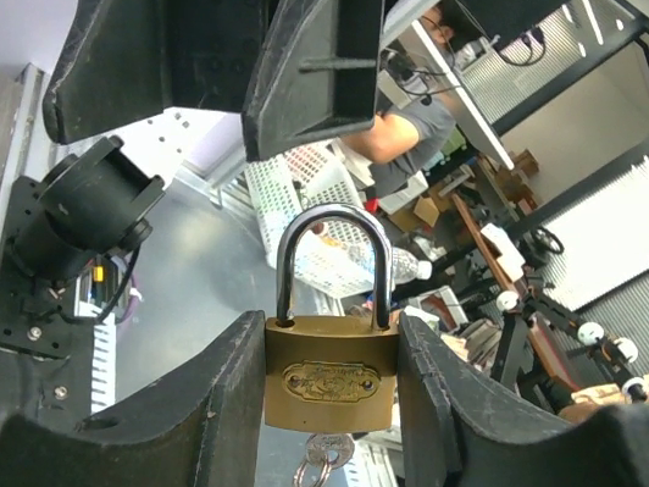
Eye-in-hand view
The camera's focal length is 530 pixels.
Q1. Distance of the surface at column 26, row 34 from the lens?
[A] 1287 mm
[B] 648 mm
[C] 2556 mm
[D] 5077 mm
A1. B

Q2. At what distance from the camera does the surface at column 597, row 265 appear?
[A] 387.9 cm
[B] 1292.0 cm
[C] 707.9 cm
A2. A

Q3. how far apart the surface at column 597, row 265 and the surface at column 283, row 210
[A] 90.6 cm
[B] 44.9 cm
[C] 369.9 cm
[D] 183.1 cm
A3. C

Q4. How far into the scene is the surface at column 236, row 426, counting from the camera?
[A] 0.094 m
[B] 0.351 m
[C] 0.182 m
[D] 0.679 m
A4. A

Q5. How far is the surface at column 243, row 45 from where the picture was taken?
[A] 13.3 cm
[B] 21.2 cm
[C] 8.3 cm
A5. B

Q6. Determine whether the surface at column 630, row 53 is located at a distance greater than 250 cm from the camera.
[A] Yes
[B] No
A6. A

